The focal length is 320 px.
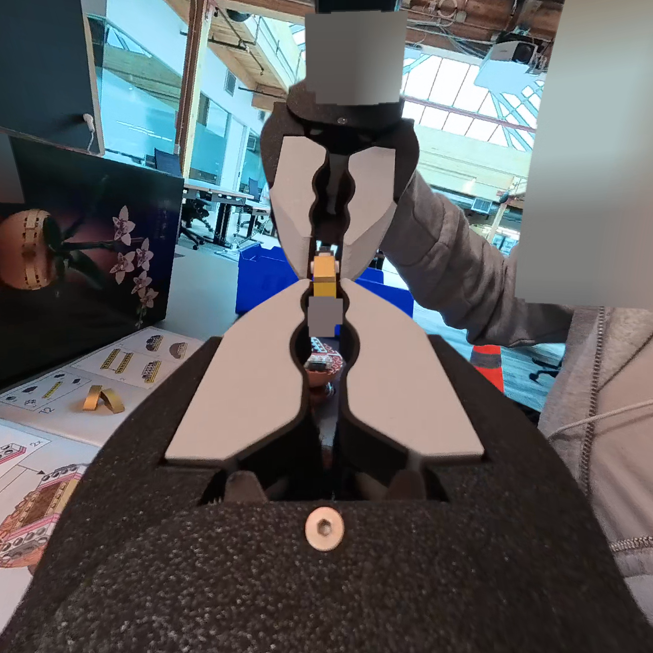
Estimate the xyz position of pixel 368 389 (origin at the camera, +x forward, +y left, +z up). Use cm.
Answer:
(7.9, -1.0, -1.5)

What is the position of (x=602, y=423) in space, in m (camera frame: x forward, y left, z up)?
(0.206, -0.171, -0.059)

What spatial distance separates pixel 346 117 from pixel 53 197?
231 mm

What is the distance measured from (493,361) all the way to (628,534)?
1.311 metres

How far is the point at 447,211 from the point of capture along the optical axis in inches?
12.22

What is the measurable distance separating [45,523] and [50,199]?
21.9 centimetres

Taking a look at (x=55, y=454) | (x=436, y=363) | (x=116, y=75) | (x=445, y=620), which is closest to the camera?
(x=445, y=620)

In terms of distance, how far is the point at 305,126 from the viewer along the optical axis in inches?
7.32

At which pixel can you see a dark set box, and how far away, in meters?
(57,273), 0.267 meters

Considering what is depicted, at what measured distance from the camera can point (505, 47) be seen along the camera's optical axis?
286.4 cm

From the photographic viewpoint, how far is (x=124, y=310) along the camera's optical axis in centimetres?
36.0

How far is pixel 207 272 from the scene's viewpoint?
2.397 ft

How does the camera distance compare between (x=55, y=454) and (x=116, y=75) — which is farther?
(x=116, y=75)

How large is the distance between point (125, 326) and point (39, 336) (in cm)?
9.9

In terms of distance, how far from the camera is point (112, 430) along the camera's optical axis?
250mm

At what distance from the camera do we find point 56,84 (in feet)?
1.118

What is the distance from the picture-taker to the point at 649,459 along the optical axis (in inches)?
6.74

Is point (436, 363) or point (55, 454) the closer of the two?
point (436, 363)

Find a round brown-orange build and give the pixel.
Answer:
(321, 373)
